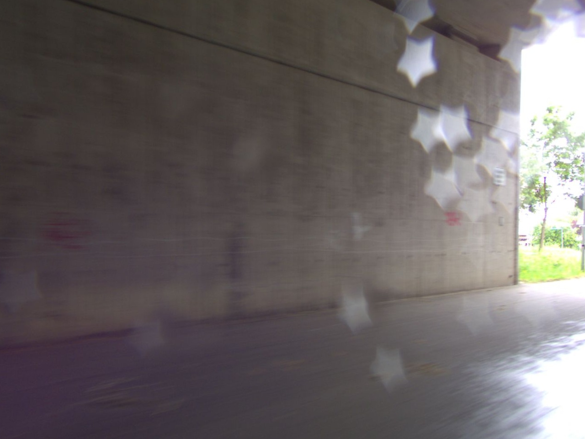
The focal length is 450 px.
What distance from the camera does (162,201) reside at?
6.09 m

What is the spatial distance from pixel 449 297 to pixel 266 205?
4476mm

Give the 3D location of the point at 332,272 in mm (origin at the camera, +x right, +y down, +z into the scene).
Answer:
(722, 902, 7952)

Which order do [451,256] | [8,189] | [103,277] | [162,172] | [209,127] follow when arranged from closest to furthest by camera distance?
[8,189] < [103,277] < [162,172] < [209,127] < [451,256]

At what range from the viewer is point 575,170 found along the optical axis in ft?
80.4

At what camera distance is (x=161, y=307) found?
606 cm

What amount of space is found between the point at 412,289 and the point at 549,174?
802 inches

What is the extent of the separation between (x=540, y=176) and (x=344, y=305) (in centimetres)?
2423

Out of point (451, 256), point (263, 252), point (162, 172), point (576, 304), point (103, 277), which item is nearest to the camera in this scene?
point (103, 277)

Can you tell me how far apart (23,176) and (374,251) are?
5769mm

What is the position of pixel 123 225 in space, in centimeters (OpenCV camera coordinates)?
(-211, 8, 576)

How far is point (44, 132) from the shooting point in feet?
17.3

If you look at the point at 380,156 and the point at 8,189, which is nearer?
the point at 8,189

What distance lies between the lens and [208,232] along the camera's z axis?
6.50m

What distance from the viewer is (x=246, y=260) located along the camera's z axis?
6.88 metres

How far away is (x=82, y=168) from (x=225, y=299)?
8.39 feet

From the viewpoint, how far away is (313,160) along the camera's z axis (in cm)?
769

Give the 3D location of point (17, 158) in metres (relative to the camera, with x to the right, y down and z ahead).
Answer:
(-3.01, -0.64, 5.12)

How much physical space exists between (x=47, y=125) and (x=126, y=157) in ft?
3.00

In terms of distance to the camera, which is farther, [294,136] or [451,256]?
[451,256]

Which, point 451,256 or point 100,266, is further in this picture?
point 451,256

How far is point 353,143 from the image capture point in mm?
8286

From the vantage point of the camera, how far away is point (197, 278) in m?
6.37
